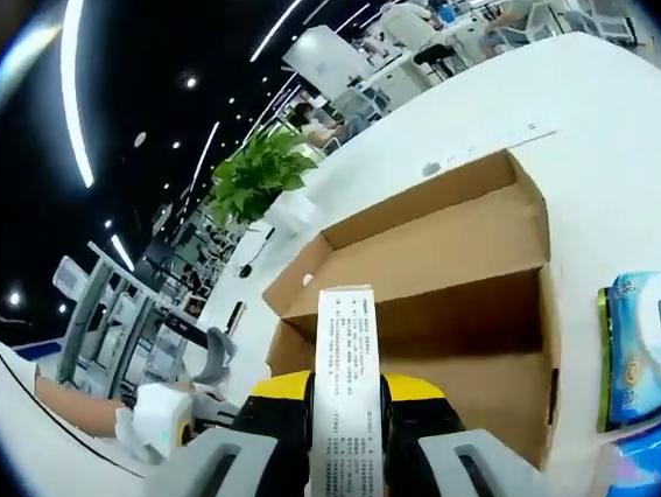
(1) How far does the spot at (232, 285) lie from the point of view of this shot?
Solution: Approx. 110.3 cm
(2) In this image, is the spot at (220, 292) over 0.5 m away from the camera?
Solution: Yes
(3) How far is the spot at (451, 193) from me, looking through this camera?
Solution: Approx. 25.1 cm
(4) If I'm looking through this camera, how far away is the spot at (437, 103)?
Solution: Approx. 59.0 cm
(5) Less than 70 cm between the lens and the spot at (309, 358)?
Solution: Yes
